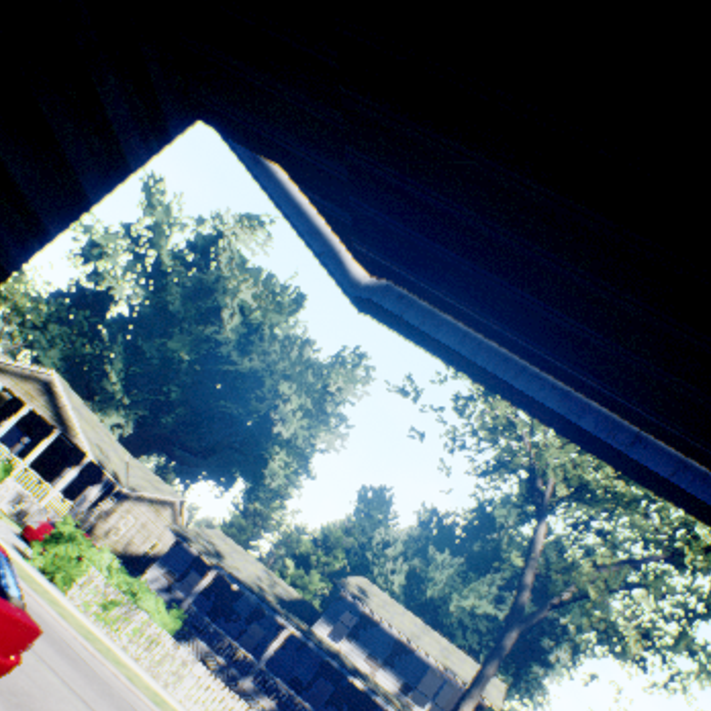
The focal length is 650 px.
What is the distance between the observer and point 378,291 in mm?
3168

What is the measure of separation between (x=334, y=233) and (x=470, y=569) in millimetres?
59058

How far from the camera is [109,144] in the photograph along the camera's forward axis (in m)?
2.99

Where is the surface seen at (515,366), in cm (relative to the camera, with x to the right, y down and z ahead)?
(71, 6, 290)

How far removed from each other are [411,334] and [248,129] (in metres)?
1.16

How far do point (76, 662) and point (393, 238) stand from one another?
14.6 meters

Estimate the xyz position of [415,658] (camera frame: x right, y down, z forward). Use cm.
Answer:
(340, 1690, 3430)

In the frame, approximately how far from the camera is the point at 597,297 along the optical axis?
7.74ft

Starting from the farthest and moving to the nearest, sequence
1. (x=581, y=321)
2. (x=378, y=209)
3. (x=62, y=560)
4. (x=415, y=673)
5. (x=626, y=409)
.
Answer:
(x=415, y=673) → (x=62, y=560) → (x=378, y=209) → (x=626, y=409) → (x=581, y=321)

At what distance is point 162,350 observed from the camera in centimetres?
7037

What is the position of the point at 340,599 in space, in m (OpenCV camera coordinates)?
(-0.86, 14.20, 36.37)

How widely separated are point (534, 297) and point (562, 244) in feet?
1.05

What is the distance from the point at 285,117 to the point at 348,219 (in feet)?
1.59

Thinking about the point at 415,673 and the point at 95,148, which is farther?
the point at 415,673

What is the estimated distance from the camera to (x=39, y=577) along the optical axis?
1981 cm

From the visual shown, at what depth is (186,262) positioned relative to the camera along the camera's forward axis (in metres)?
76.1

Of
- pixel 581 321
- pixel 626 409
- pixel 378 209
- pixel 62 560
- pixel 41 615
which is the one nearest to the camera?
pixel 581 321

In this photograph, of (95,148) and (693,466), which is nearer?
(693,466)

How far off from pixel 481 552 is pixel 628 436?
192 ft

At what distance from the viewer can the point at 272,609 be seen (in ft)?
103

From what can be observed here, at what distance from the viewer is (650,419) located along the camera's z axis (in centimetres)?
261

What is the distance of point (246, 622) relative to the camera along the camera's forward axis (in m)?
35.9

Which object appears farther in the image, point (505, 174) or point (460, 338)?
point (460, 338)
